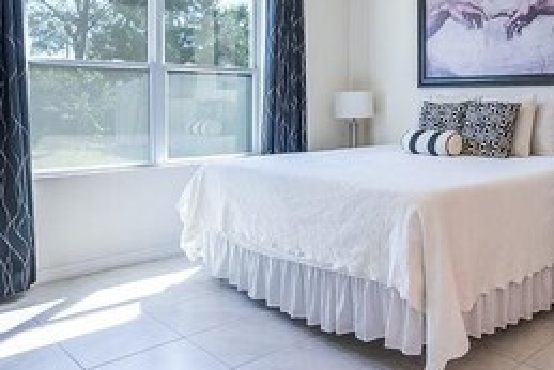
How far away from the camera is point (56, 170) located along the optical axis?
12.8ft

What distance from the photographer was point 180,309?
3.36 meters

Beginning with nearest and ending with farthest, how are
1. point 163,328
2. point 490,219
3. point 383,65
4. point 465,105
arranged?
point 490,219
point 163,328
point 465,105
point 383,65

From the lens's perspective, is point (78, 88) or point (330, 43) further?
point (330, 43)

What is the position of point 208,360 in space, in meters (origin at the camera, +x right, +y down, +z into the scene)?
(-0.26, 0.76, 2.71)

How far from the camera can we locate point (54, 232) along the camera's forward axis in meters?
3.92

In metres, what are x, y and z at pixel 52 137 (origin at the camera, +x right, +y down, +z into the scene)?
(-1.37, -0.34, 3.87)

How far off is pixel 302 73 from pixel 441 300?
2.92 meters

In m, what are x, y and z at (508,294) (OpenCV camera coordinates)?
(1.16, 0.54, 2.63)

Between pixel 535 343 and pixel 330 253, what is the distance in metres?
1.09

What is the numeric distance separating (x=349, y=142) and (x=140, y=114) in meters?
1.92

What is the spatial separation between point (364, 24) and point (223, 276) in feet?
8.80

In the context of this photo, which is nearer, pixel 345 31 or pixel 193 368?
pixel 193 368

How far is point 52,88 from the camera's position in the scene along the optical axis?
12.5 feet

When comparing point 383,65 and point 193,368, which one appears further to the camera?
point 383,65

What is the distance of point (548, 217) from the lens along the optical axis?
268 cm

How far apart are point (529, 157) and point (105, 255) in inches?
115

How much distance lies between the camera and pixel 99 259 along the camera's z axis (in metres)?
4.10

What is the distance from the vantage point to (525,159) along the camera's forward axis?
10.6 ft

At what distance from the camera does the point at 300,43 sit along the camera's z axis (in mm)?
4635

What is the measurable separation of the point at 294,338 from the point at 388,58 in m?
2.84

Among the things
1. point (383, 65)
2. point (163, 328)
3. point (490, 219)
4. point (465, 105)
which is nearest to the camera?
point (490, 219)

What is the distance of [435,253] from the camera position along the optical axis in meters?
2.16
